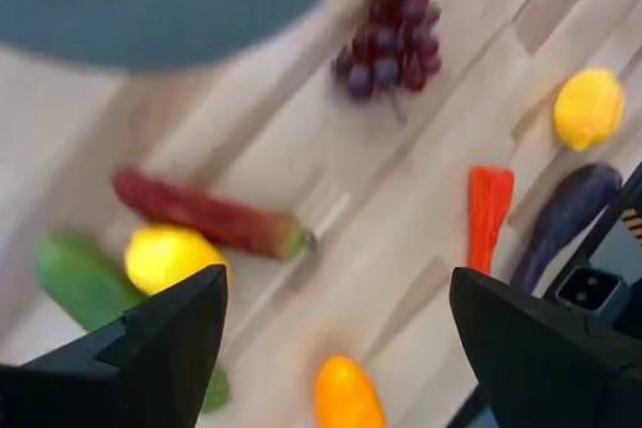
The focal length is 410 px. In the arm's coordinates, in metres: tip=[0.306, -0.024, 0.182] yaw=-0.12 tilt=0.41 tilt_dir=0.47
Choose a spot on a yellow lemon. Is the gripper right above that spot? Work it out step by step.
Yellow lemon: pixel (590, 103)
Going straight down, the gripper lands at: (238, 214)
Gap right in the image ≈ 0.308 m
Gap up in the image ≈ 0.084 m
Image right, in the arm's axes = (cos(yaw), sin(yaw)) = (cos(-0.12), sin(-0.12)) = (0.993, -0.120)
Image up, in the arm's axes = (-sin(yaw), cos(yaw)) = (0.120, 0.993)
Move = gap right × image right + gap up × image up = 0.308 × (0.993, -0.120) + 0.084 × (0.120, 0.993) = (0.316, 0.046) m
New position = tip + move = (0.306, -0.024) + (0.316, 0.046) = (0.622, 0.022) m
Length of the move = √(0.316² + 0.046²) = 0.319 m
Lined up (within 0.02 m)? 0.319 ≥ 0.02, so no
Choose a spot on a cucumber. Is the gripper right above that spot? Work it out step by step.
Cucumber: pixel (84, 281)
Going straight down, the gripper lands at: (238, 214)
Gap right in the image ≈ -0.093 m
Gap up in the image ≈ -0.035 m
Image right, in the arm's axes = (cos(yaw), sin(yaw)) = (cos(-0.12), sin(-0.12)) = (0.993, -0.120)
Image up, in the arm's axes = (-sin(yaw), cos(yaw)) = (0.120, 0.993)
Move = gap right × image right + gap up × image up = -0.093 × (0.993, -0.120) + (-0.035) × (0.120, 0.993) = (-0.097, -0.024) m
New position = tip + move = (0.306, -0.024) + (-0.097, -0.024) = (0.209, -0.048) m
Length of the move = √((-0.097)² + (-0.024)²) = 0.100 m
Lined up (within 0.02 m)? 0.100 ≥ 0.02, so no
